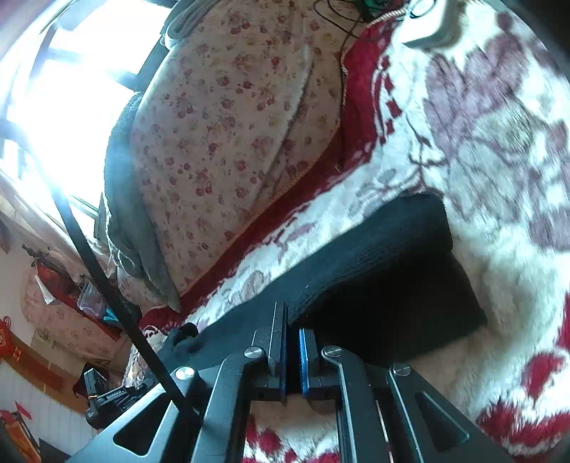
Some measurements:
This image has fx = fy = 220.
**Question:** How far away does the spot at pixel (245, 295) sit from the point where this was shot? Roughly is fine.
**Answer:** 12 inches, roughly.

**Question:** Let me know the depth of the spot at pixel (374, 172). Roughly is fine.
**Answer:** About 9 inches.

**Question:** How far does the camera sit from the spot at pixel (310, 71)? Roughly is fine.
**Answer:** Looks like 12 inches.

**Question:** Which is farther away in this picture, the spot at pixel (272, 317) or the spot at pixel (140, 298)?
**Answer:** Farther: the spot at pixel (140, 298)

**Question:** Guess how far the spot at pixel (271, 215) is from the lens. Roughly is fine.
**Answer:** It's 18 inches away.

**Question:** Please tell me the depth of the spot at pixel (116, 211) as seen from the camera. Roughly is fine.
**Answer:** The spot at pixel (116, 211) sits about 24 inches away.

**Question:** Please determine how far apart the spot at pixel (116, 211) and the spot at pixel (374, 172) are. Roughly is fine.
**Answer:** 33 inches

